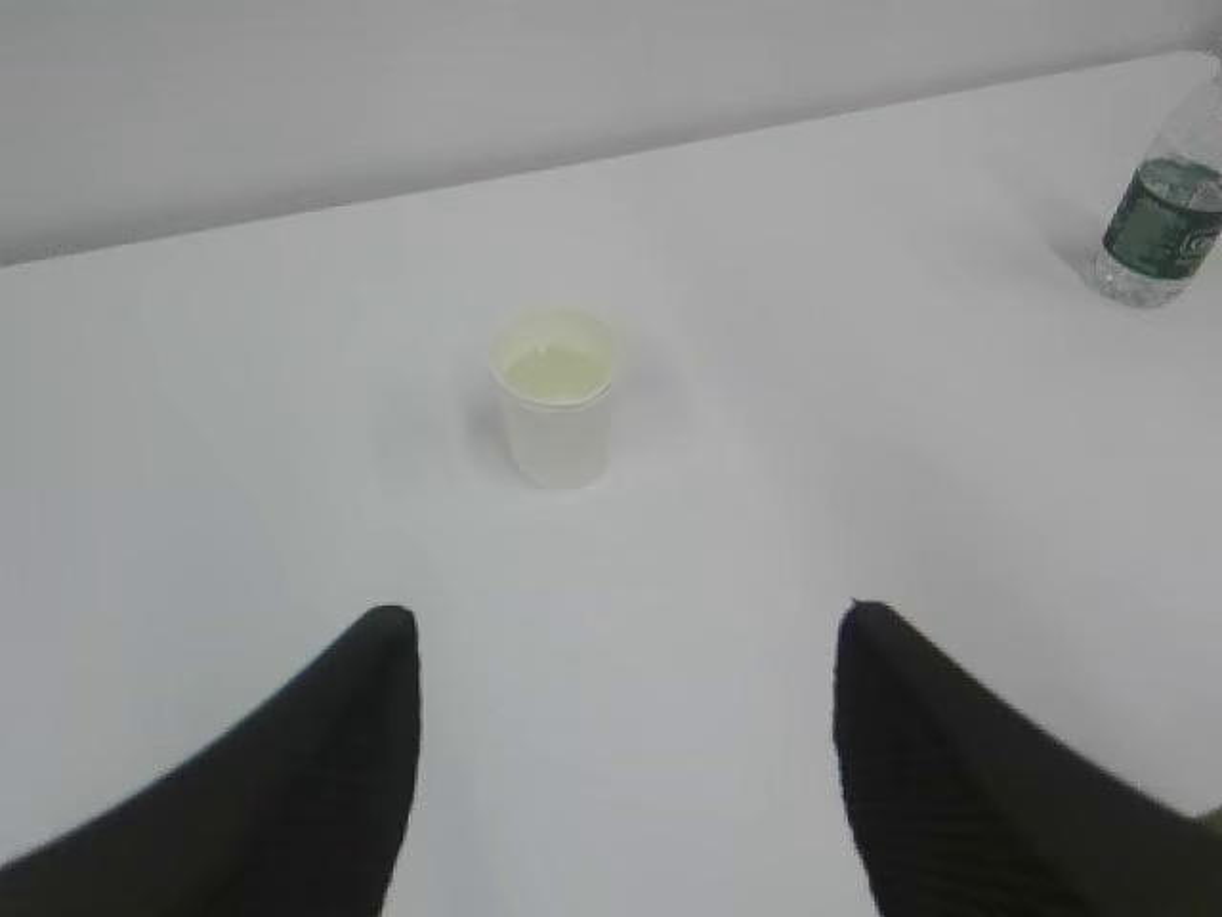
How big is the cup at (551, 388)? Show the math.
Real size ≈ 9.6 cm
Edge pixels: (551, 312), (551, 488)
Apparent size = 488 − 312 = 176 px
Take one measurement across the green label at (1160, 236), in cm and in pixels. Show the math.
Real size ≈ 4.7 cm
Edge pixels: (1142, 272), (1177, 205)
Apparent size = √((1177 − 1142)² + (272 − 205)²) = 76 px
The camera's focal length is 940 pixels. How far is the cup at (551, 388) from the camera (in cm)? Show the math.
Depth = focal length × real size / apparent size = 940 × 9.6 / 176 = 51.3 cm
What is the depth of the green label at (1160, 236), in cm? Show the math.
Depth = focal length × real size / apparent size = 940 × 4.7 / 76 = 58.1 cm
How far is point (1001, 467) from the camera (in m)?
0.531
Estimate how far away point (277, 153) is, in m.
0.677
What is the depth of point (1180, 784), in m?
0.415
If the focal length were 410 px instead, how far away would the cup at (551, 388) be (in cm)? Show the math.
Depth = focal length × real size / apparent size = 410 × 9.6 / 176 = 22.4 cm
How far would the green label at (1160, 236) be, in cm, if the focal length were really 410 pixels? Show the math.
Depth = focal length × real size / apparent size = 410 × 4.7 / 76 = 25.4 cm
